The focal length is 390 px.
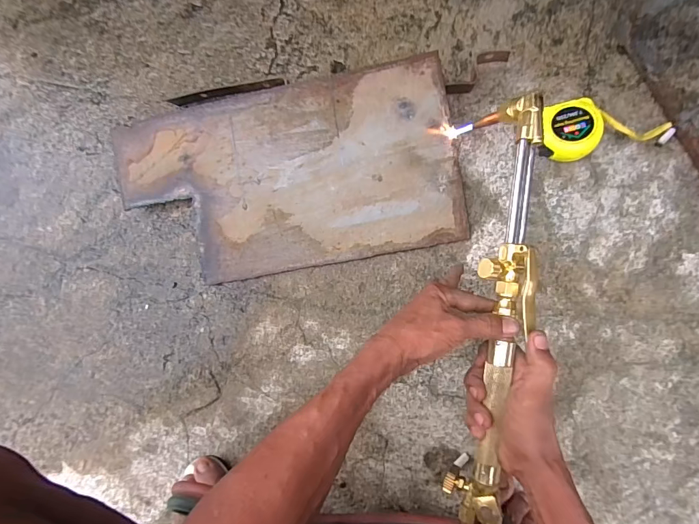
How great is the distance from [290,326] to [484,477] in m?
0.304

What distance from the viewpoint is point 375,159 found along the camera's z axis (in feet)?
1.772

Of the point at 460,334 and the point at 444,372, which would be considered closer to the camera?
the point at 460,334

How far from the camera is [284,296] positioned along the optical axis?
564 mm

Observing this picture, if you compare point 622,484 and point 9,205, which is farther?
point 9,205

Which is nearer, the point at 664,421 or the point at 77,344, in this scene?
the point at 664,421

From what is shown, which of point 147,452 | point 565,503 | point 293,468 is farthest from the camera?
point 147,452

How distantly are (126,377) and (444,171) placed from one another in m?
0.549

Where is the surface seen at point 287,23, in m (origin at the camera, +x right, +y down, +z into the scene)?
(-0.098, -0.373, 0.613)

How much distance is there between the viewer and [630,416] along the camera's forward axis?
0.474 metres

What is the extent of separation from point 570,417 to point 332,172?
0.441 m

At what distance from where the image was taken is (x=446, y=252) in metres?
0.538

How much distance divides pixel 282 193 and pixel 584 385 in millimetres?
469

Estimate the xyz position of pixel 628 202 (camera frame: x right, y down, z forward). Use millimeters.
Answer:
(364, -78, 508)

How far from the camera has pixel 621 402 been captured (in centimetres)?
47.8

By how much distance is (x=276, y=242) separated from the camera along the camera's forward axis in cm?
56.2

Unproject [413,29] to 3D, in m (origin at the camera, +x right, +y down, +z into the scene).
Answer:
(0.095, -0.347, 0.584)

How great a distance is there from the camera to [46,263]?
0.624 m

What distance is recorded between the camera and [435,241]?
53.4cm

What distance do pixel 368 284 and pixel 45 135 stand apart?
23.22 inches

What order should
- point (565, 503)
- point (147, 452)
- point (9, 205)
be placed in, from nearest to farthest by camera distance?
1. point (565, 503)
2. point (147, 452)
3. point (9, 205)

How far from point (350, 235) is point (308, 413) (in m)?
0.279

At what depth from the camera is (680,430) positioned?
46.1cm
